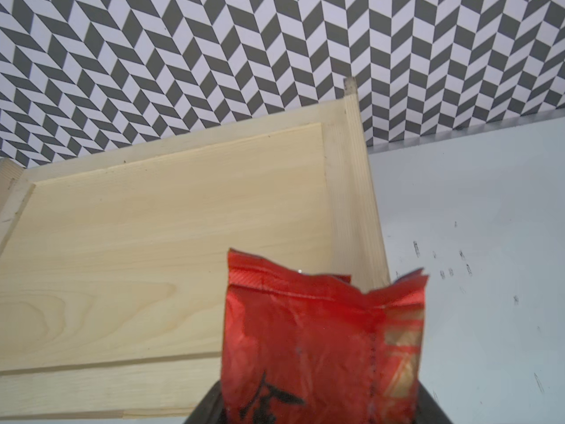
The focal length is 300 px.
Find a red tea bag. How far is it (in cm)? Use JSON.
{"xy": [323, 354], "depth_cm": 6.8}
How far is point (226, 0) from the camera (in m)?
0.320
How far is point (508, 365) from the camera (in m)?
0.301
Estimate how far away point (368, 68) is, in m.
0.389
